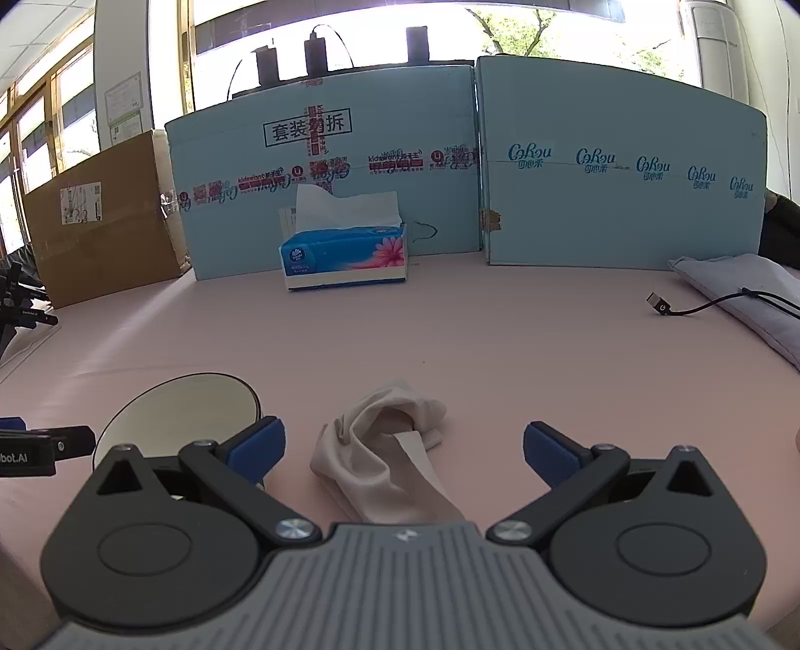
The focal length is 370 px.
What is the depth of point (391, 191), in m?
0.498
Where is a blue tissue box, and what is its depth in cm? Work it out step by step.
Position in the image: (348, 256)
Opposite edges: (281, 261), (405, 251)
Span in pixels = √((405 - 281)² + (261 - 251)²) = 124 px
Actual span ≈ 15.4 cm
Distance from the camera = focal length × actual span / span in pixels = 370 × 15.4 / 124 = 46.0 cm
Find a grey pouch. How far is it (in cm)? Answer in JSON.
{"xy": [720, 276], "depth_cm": 33.6}
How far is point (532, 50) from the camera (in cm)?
205.7
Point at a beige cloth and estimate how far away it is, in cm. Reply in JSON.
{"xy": [370, 461], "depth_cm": 18.0}
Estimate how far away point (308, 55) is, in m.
0.472
